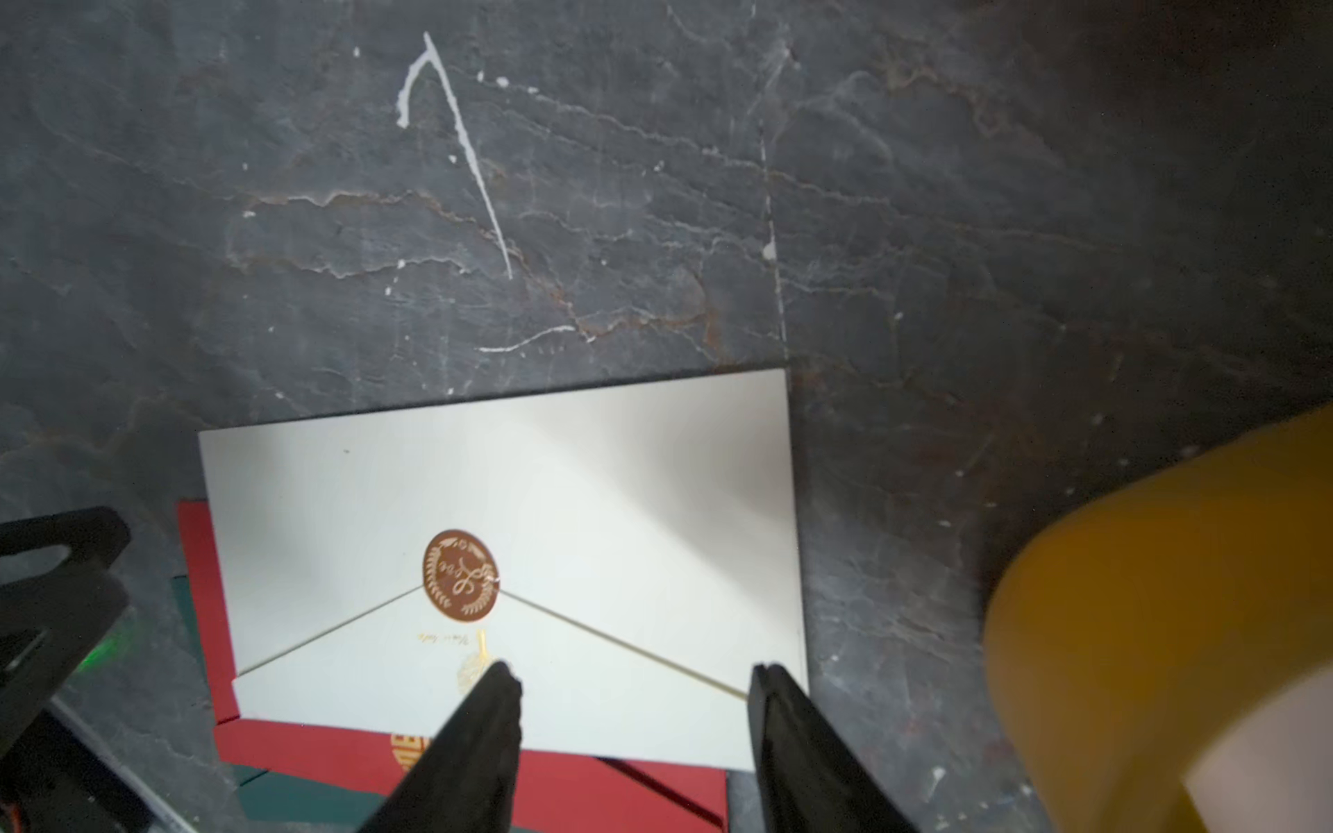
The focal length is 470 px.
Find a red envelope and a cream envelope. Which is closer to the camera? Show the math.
Red envelope: pixel (580, 793), depth ≈ 16.2 cm
Cream envelope: pixel (618, 495), depth ≈ 14.1 cm
Comparison: 14.1 < 16.2
Closer: cream envelope
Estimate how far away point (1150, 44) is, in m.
0.098
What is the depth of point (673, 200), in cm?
12.5
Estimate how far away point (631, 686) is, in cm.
15.0
